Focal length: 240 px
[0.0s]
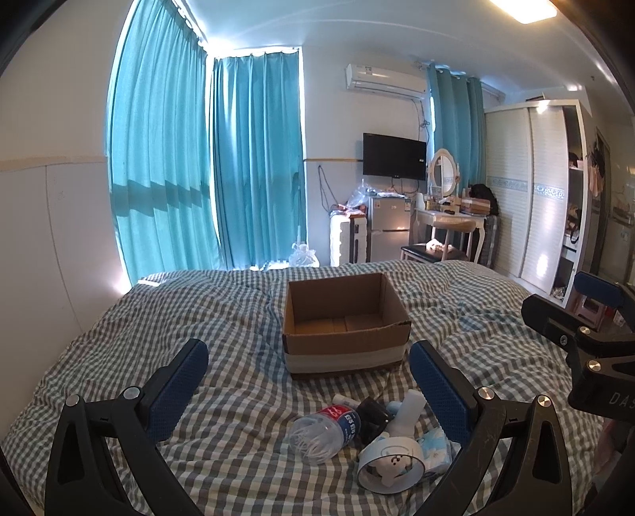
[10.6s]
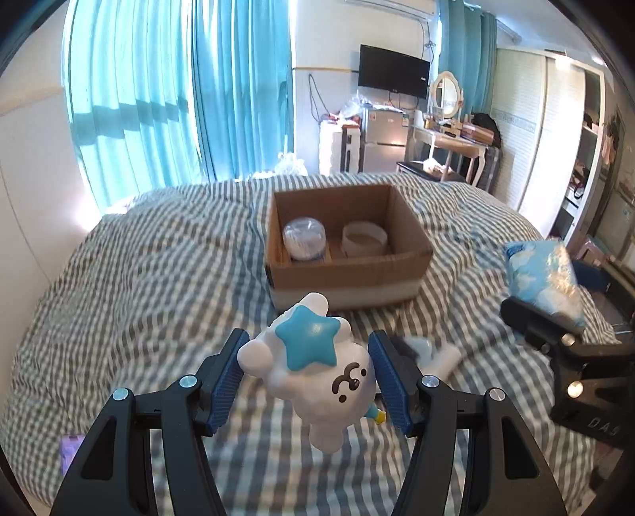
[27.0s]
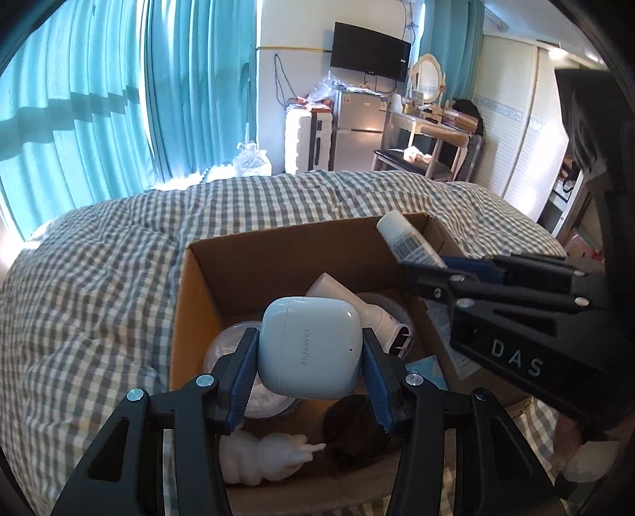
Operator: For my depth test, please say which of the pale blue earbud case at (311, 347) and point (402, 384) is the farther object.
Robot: pale blue earbud case at (311, 347)
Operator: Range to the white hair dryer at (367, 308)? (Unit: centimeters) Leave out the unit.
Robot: 20.6
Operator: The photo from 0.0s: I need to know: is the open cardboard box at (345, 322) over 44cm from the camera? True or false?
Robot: True
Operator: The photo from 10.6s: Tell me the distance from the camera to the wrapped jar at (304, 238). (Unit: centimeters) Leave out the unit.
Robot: 34.8
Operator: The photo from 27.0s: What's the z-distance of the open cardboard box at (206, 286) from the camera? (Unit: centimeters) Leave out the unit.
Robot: 20.3
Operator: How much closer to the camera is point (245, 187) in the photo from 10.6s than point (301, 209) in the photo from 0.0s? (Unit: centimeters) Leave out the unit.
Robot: 182.4
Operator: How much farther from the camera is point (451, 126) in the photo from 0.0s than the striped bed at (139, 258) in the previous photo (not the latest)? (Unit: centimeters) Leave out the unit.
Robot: 172.4
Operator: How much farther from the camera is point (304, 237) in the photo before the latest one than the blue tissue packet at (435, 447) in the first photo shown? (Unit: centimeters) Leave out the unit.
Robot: 13.1
